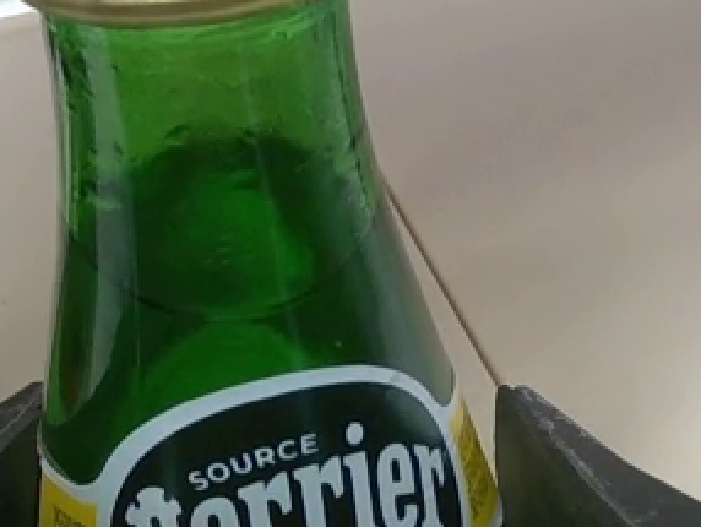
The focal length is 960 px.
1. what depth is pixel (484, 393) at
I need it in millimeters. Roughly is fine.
~245 mm.
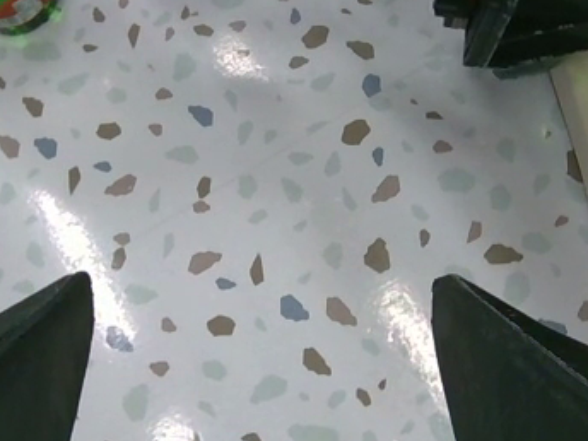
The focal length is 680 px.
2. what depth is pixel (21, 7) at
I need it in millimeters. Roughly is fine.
~424 mm.
